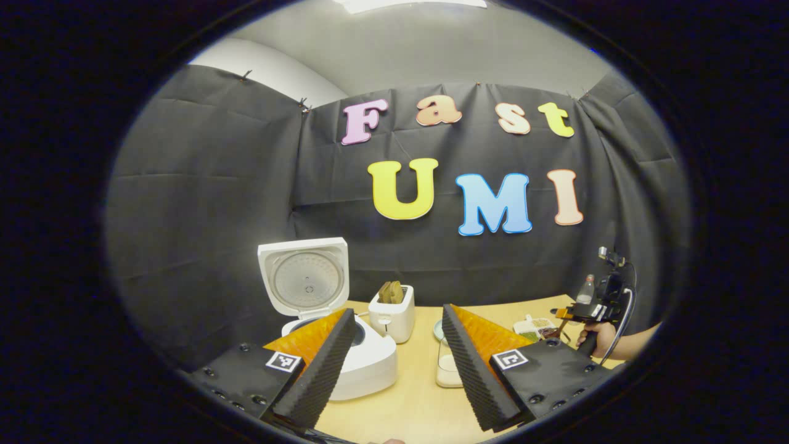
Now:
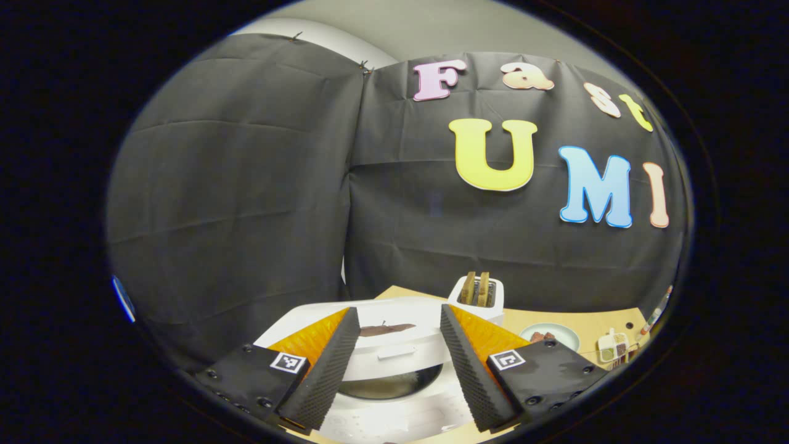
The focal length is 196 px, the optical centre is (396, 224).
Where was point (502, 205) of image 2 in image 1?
[414, 228]
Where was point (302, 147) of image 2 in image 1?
[253, 193]
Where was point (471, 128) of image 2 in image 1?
[384, 170]
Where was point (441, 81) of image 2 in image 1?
[365, 124]
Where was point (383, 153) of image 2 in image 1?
[317, 194]
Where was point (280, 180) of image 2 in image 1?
[240, 223]
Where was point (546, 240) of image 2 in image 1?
[451, 251]
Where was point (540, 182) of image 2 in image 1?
[443, 207]
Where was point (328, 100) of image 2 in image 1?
[271, 147]
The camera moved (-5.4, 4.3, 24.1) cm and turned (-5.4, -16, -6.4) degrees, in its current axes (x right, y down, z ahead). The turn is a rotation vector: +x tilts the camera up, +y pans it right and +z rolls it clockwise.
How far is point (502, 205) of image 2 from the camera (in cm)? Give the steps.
Same point in image 1: (414, 228)
Lens distortion: too large to triangulate
Depth by eye ~ 63.2 cm
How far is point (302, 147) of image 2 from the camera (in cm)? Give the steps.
Same point in image 1: (253, 193)
Lens distortion: too large to triangulate
Depth by eye ~ 72.2 cm
